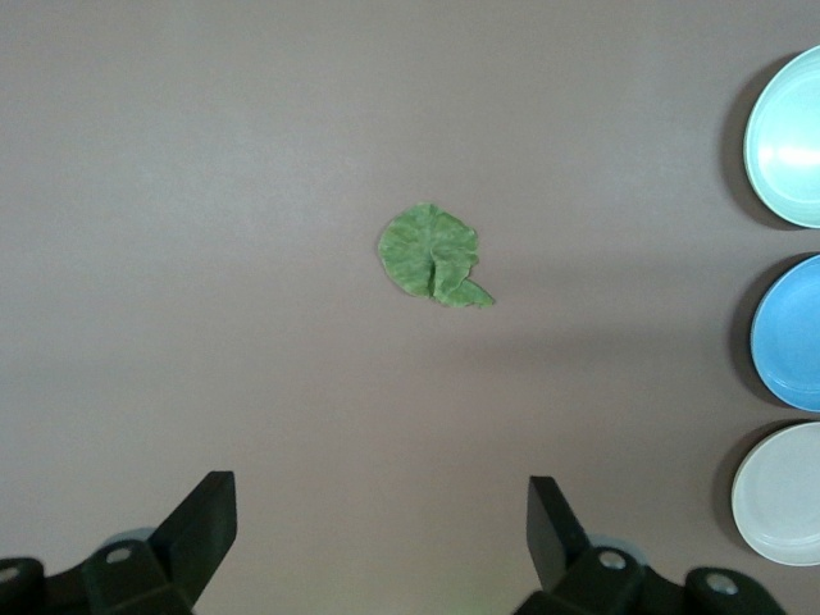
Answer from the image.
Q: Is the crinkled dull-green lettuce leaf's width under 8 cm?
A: nope
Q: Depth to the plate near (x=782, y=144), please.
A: 55.8 cm
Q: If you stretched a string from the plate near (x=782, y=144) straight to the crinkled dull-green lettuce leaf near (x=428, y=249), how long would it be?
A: 41.8 cm
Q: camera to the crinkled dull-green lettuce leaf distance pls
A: 58.7 cm
